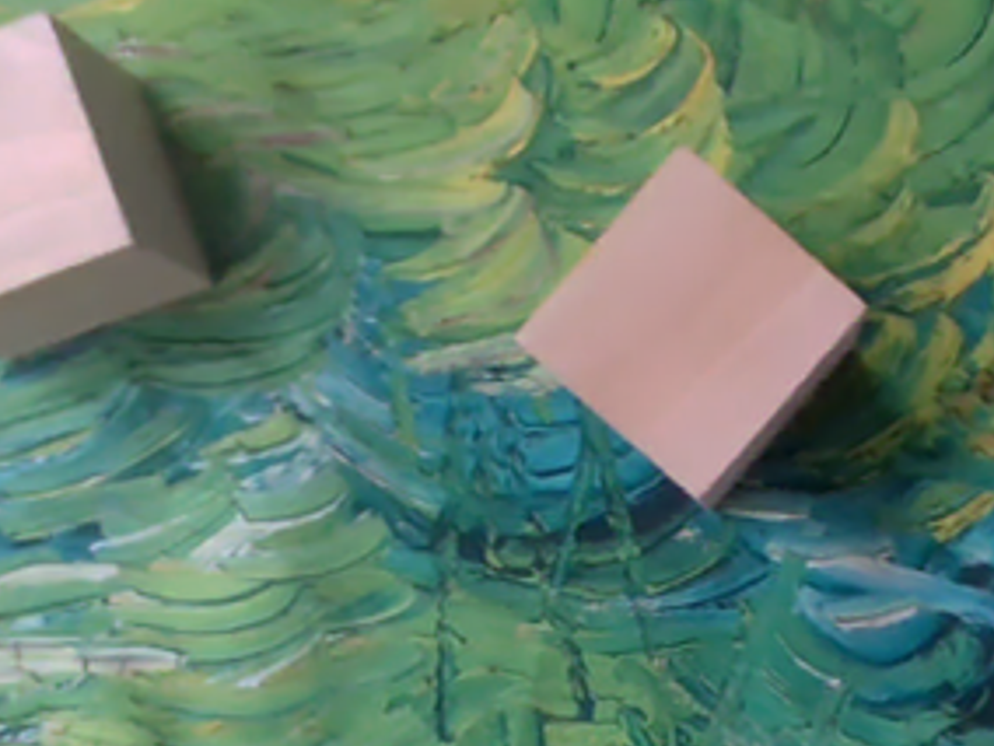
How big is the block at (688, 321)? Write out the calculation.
Actual size ≈ 6.1 cm
Opposite edges: (595, 242), (792, 410)
Apparent size = sqrt((792 - 595)^2 + (410 - 242)^2) = 259 px
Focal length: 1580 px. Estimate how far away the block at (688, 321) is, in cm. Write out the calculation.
Depth = focal length * actual size / apparent size = 1580 * 6.1 / 259 = 37.2 cm
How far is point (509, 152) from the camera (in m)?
0.428
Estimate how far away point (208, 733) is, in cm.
42.9
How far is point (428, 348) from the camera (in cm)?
42.8
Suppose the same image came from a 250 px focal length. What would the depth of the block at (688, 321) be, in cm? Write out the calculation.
Depth = focal length * actual size / apparent size = 250 * 6.1 / 259 = 5.9 cm
